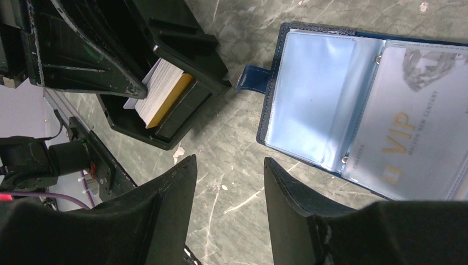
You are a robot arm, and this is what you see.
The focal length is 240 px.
Figure out the distance from the fingertips to the pale whitish credit card at [407, 160]. (in centimetres) No need to be exact.
Answer:
~11 cm
